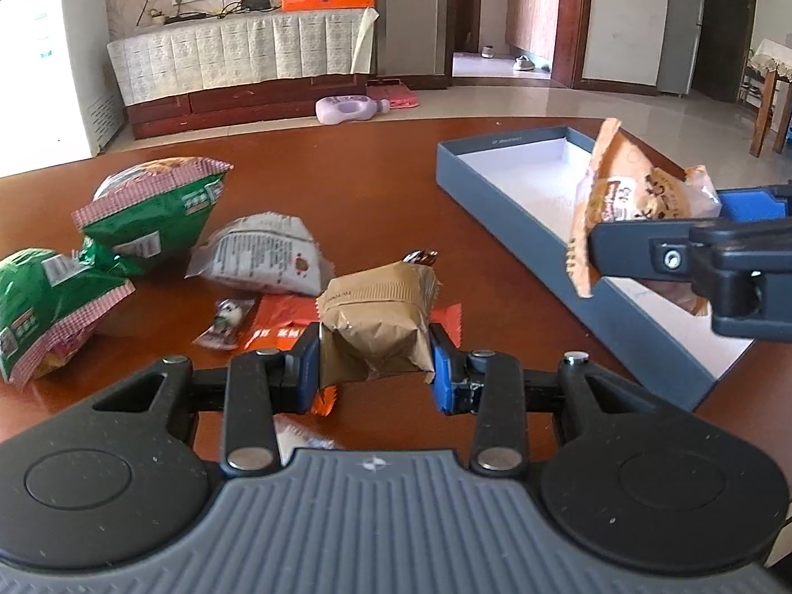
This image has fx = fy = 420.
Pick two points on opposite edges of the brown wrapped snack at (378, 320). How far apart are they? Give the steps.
Real span ≈ 4.1 cm
Opposite edges: (375, 267), (382, 377)
Span in the image = sqrt((382 - 375)^2 + (377 - 267)^2) = 110 px
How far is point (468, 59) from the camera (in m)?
3.214
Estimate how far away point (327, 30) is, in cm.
171.3
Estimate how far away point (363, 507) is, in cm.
5.0
